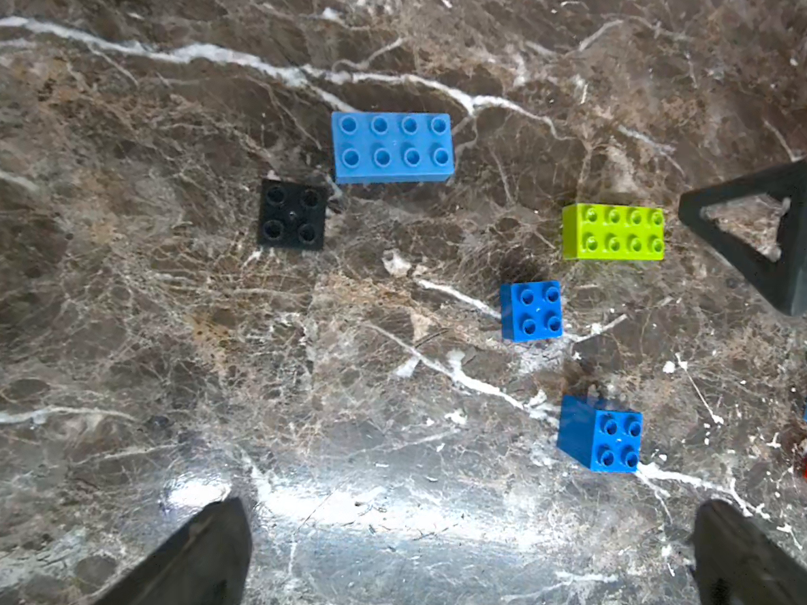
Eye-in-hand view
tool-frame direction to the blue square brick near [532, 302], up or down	down
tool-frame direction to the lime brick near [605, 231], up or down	down
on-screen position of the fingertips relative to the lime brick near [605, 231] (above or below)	below
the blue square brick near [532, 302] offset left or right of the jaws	1.6 in to the right
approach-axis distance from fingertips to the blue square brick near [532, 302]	6.5 in
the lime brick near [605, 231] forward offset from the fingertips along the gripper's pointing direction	7.9 in
